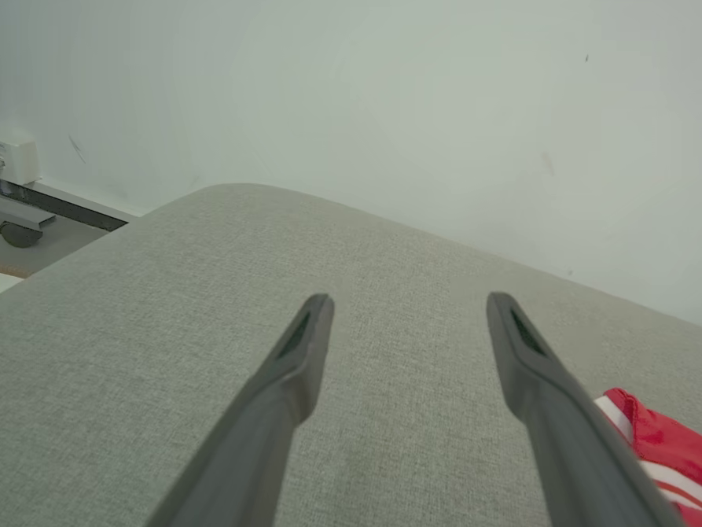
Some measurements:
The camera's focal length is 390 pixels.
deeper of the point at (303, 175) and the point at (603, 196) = The point at (303, 175).
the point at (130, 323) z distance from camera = 244 millimetres.
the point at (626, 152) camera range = 478 millimetres.
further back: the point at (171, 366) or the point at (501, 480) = The point at (171, 366).
